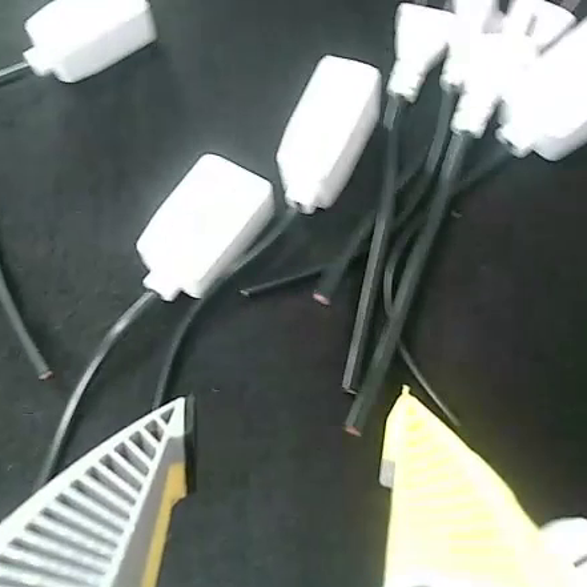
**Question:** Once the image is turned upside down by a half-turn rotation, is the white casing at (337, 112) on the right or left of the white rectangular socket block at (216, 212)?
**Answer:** Left.

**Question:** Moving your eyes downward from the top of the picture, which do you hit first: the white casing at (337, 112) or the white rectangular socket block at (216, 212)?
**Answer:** The white casing.

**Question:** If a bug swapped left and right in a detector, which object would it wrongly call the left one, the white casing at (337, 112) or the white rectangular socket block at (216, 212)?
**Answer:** The white casing.

